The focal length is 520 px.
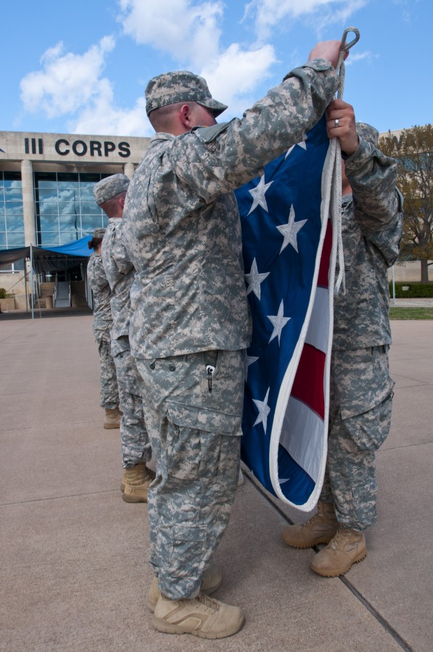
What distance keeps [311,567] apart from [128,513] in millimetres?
1196

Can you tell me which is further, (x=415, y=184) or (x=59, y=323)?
(x=415, y=184)

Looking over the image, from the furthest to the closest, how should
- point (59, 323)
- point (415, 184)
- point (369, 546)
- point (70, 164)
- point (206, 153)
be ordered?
point (70, 164) → point (415, 184) → point (59, 323) → point (369, 546) → point (206, 153)

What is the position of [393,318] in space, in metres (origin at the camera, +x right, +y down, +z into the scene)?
(4.76, -0.19, 13.88)

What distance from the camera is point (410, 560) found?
7.74 feet

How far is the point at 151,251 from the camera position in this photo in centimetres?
191

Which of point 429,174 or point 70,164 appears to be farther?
point 70,164

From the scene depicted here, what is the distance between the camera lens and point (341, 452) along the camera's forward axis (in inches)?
90.7

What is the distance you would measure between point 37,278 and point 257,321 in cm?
3072

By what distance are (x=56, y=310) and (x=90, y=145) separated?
11636 mm

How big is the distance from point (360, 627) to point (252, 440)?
0.79 meters

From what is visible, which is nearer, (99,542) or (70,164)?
(99,542)

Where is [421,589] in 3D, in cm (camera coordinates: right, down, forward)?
(85, 109, 214)

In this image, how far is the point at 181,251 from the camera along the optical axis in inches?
73.5

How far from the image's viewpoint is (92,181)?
117 feet

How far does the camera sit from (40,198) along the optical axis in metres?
35.4

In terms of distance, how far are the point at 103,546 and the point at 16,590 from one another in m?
0.48

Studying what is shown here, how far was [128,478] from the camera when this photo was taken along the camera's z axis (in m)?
3.26

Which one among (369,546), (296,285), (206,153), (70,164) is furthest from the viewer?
(70,164)

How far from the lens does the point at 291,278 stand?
2027 millimetres

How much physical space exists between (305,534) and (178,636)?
0.84 meters

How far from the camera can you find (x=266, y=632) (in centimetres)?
193

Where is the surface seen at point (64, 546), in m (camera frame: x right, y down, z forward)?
(-0.79, 1.14, 2.67)
